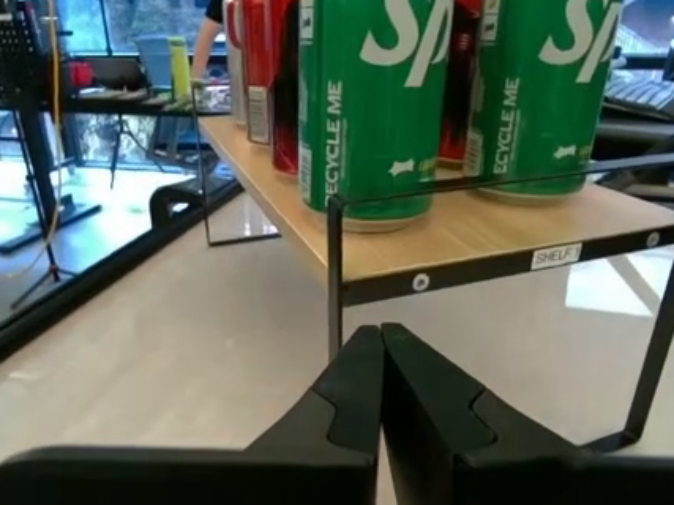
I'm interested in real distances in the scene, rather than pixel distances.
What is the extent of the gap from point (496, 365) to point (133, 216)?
120.13 inches

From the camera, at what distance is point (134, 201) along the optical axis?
11.011ft

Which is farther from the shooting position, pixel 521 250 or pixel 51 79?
pixel 51 79

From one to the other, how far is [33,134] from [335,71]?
105.29 inches

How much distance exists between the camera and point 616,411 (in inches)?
13.54

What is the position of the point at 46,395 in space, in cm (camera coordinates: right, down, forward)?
(-20.3, 9.9, 34.4)

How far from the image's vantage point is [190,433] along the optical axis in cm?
31.7

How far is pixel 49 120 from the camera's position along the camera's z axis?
2532 millimetres

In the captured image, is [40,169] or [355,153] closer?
[355,153]

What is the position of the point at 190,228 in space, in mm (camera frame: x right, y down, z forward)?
(-186, -31, 638)

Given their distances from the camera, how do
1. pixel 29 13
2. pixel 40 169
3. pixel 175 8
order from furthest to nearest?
pixel 175 8 → pixel 40 169 → pixel 29 13

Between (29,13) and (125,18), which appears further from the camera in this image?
(125,18)

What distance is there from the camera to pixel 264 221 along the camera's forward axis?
65.5 centimetres

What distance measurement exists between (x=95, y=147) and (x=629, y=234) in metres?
3.88

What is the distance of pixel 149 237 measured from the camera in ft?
1.88

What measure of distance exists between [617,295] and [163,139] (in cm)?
328.8

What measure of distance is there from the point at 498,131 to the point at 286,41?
12.2cm

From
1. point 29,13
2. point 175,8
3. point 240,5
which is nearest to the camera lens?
point 240,5

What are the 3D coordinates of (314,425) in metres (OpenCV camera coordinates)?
(-0.003, 0.022, 0.063)

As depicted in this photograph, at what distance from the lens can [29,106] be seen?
2.25m

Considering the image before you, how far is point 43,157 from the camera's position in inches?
96.95

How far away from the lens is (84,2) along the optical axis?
344.6 centimetres

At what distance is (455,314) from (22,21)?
8.023ft
